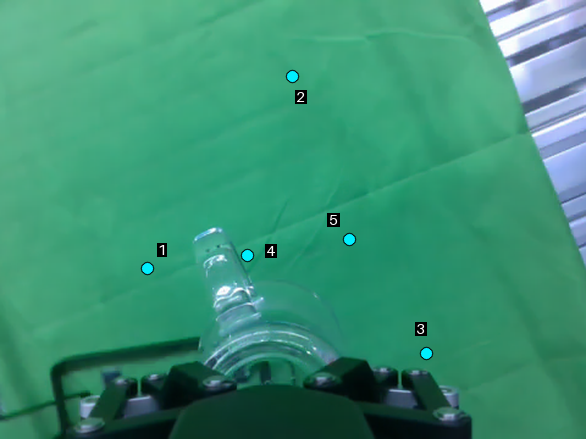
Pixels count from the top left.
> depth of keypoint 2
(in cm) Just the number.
45.8
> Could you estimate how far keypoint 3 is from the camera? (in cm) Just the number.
46.7
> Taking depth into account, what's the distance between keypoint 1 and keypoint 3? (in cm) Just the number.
24.6
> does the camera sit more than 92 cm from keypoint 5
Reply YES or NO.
NO
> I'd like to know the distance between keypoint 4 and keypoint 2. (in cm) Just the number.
15.5
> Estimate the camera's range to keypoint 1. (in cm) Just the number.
46.7
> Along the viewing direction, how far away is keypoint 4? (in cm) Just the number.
46.6
